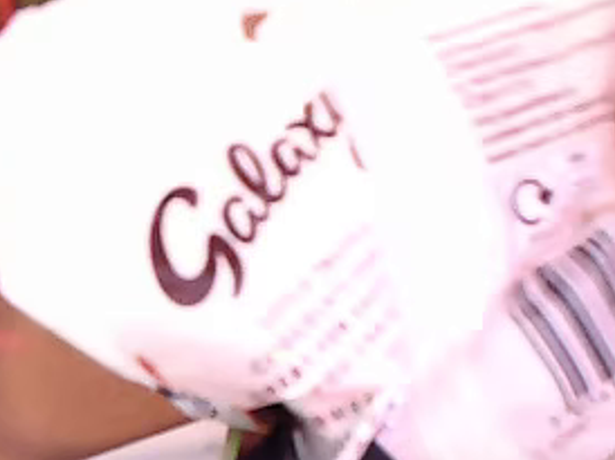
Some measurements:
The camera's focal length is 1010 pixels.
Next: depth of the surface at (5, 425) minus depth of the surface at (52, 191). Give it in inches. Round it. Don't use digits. Three inches.
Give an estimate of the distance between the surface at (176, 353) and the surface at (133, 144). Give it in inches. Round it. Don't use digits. One inch.
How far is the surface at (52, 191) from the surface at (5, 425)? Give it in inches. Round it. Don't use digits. Three inches.
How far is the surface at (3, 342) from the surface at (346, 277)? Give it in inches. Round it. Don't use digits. Three inches.
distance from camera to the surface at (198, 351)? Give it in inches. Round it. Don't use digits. Five inches.
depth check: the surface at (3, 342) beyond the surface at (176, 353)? Yes.
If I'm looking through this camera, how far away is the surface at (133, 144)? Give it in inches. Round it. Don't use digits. Four inches.
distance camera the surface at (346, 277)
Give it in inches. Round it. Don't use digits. Five inches.
